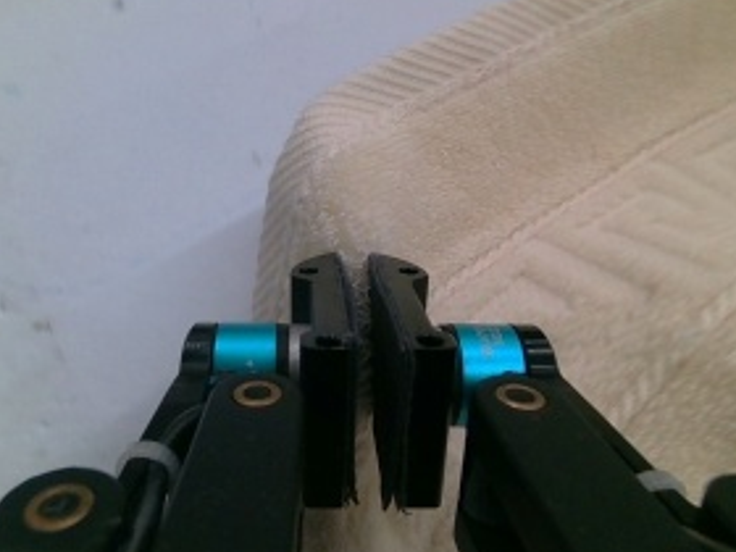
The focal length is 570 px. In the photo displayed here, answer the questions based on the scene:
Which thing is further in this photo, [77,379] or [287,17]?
[287,17]

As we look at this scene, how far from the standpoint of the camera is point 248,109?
7.80 inches

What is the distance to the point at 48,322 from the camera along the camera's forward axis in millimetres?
151

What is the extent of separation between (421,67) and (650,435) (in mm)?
115

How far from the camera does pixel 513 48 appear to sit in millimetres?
180

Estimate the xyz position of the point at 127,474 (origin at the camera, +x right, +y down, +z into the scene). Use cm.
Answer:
(-2.6, 2.2, 5.9)

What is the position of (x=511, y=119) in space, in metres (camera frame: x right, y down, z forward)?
(0.043, -0.048, 0.179)

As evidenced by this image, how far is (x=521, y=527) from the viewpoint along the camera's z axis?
6.3 centimetres

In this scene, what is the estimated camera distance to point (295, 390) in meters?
0.07

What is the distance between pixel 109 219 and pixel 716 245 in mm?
189

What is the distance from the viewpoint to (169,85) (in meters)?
0.20

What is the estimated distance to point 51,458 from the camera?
13.3 centimetres

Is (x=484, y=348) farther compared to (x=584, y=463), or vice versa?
(x=484, y=348)

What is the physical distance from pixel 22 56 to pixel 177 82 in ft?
0.20

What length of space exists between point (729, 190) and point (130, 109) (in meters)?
0.20

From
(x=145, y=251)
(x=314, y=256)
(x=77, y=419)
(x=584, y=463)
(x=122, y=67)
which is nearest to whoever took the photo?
(x=584, y=463)

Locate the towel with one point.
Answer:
[592, 159]

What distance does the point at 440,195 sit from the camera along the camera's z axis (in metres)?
0.17
